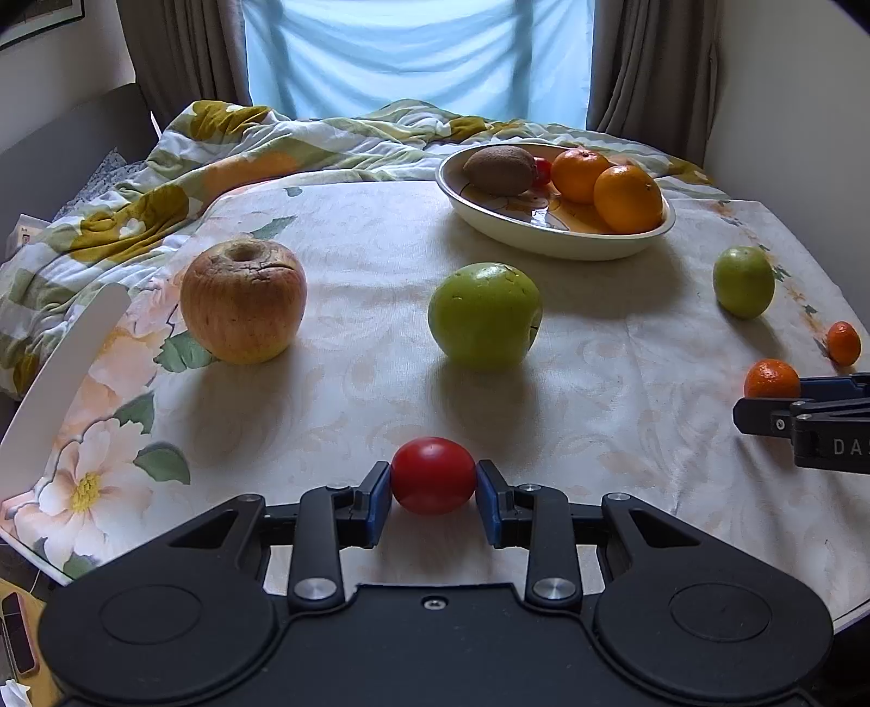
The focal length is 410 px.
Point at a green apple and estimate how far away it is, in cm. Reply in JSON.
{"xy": [484, 312], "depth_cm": 17.4}
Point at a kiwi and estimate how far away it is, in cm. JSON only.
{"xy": [503, 170], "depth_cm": 29.7}
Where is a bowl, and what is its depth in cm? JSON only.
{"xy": [533, 231], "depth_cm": 23.6}
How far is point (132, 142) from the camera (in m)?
0.99
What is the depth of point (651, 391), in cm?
19.3
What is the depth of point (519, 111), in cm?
127.3
